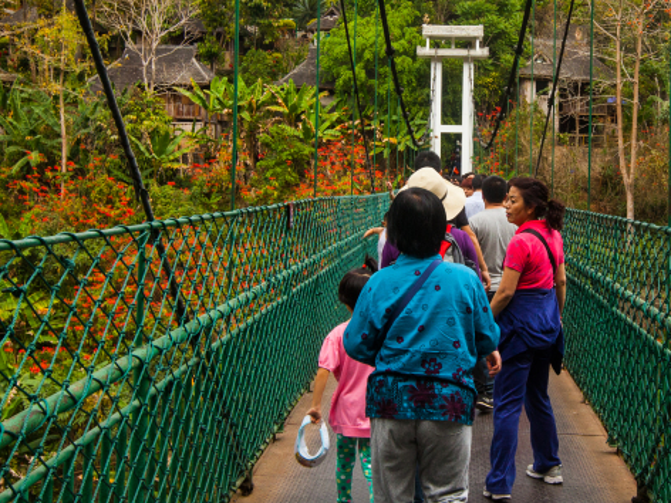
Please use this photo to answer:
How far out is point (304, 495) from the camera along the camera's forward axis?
111 inches

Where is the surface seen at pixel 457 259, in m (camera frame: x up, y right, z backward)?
(-0.03, 0.53, -3.88)

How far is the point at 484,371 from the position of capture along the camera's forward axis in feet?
12.0

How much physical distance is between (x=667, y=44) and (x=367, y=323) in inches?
625

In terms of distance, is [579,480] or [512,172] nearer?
[579,480]

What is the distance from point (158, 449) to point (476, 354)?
70 cm

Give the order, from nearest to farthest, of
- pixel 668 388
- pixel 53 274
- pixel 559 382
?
pixel 668 388 < pixel 559 382 < pixel 53 274

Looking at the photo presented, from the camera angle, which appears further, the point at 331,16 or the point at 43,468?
the point at 331,16

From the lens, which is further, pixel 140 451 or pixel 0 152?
pixel 0 152

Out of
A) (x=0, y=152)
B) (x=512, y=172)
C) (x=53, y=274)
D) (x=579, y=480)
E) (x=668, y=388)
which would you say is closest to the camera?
(x=668, y=388)

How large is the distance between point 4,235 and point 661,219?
11.8 metres

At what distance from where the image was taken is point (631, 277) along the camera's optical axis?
3.01m

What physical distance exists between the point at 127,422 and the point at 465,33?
12208 millimetres

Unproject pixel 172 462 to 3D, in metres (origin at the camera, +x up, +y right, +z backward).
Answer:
(-0.46, -0.35, -2.09)

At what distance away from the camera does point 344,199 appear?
5164 mm

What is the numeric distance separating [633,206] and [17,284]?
16.2m

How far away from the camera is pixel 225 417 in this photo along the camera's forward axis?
250 centimetres

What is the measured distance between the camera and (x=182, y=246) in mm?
2168

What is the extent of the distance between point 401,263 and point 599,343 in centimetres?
186

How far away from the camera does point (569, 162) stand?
15.6 meters

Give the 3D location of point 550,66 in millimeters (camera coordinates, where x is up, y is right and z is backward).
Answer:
(4057, 4701, -18975)

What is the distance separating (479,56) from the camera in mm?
13673

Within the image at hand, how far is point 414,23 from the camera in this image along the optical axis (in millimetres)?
16588
